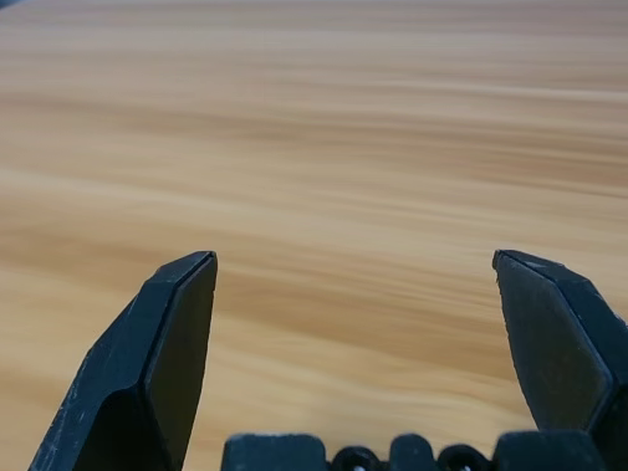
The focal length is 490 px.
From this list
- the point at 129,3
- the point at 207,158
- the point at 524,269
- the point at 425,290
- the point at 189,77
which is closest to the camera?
the point at 524,269

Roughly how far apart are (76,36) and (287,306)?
594mm

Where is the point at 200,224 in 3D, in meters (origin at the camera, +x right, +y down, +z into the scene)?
(-0.071, -0.007, 0.307)

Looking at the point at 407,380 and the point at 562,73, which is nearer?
the point at 407,380

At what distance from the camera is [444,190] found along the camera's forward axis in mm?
313

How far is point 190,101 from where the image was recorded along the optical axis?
466 mm

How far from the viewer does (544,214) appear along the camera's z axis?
28.5cm

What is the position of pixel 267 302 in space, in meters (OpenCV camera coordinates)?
(-0.023, 0.034, 0.247)

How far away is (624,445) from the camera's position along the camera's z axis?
0.258ft

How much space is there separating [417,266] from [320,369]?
81 mm

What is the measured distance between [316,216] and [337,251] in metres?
0.036

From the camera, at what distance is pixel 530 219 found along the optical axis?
0.283 meters

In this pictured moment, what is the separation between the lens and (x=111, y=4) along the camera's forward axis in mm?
772

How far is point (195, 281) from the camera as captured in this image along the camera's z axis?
109mm

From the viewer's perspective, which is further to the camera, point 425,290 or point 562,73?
point 562,73

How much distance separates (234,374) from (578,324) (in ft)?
0.511

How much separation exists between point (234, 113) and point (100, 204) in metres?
0.152

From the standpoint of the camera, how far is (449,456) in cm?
6.0

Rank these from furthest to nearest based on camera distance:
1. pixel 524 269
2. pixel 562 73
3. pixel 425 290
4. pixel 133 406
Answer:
pixel 562 73 > pixel 425 290 > pixel 524 269 > pixel 133 406

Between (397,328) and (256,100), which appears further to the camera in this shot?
(256,100)

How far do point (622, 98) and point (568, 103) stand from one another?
0.042m

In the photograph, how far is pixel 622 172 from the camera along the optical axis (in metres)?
0.314

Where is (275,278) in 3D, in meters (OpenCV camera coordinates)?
(-0.020, 0.023, 0.260)
